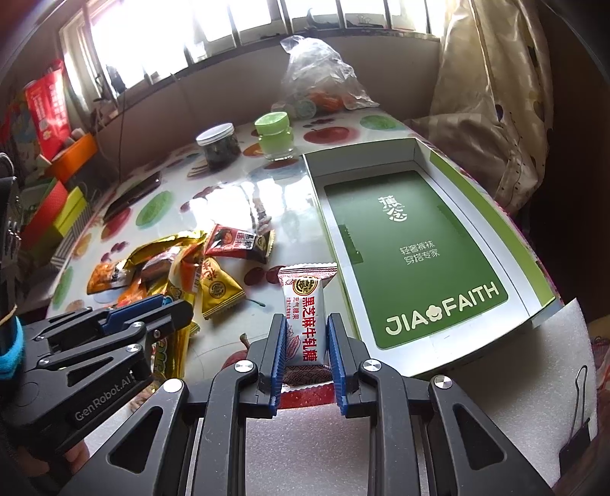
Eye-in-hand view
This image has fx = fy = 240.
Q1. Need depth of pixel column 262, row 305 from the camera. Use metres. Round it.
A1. 0.18 metres

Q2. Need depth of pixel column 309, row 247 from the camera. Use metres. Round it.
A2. 0.21 metres

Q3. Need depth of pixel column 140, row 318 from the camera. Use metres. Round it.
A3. 0.11 metres

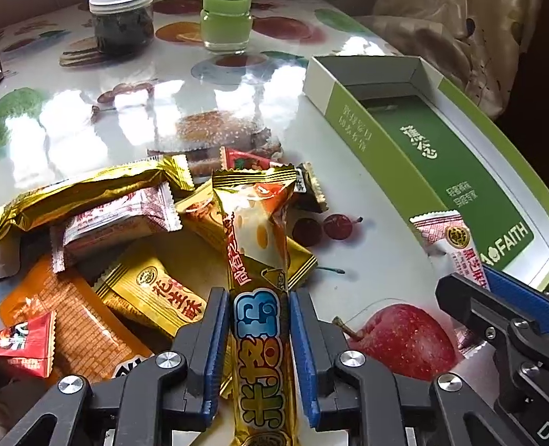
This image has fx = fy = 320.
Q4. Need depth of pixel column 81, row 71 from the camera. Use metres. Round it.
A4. 0.25 metres

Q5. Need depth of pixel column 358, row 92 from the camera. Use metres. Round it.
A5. 0.28 metres

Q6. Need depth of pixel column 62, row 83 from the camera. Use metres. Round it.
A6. 0.24 metres

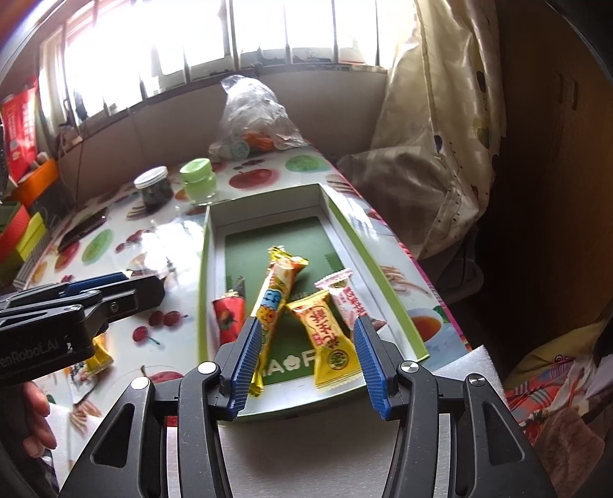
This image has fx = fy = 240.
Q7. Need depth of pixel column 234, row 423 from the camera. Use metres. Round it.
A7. 0.13 metres

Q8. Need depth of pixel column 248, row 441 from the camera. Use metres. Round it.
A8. 0.12 metres

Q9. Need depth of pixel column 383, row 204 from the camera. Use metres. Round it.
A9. 0.58 metres

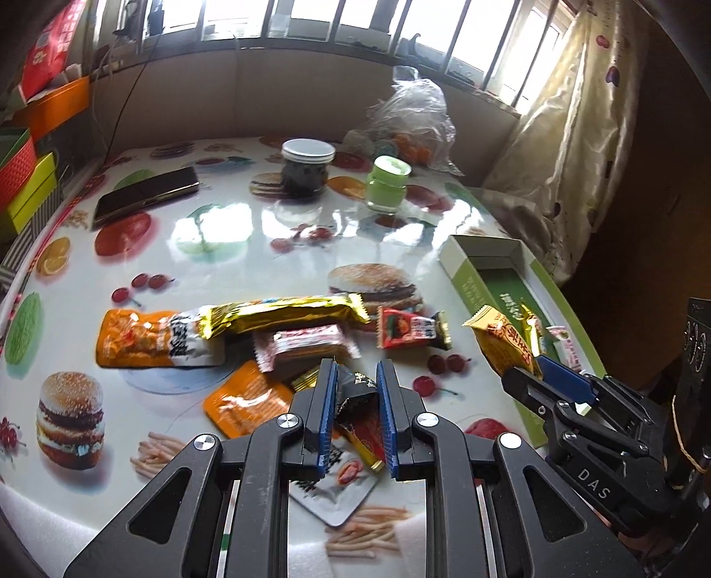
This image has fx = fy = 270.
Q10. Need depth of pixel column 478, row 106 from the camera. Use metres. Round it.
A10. 0.54 metres

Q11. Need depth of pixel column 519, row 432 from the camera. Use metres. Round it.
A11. 0.19 metres

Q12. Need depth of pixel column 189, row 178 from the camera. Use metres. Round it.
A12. 0.31 metres

